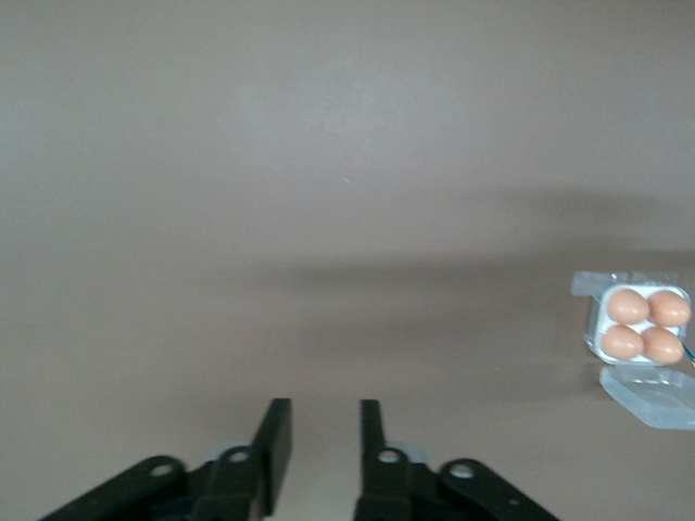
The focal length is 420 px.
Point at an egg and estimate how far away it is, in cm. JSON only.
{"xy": [628, 308], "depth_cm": 48.7}
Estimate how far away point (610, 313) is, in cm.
49.7
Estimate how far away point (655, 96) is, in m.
0.480
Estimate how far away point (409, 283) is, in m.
0.527
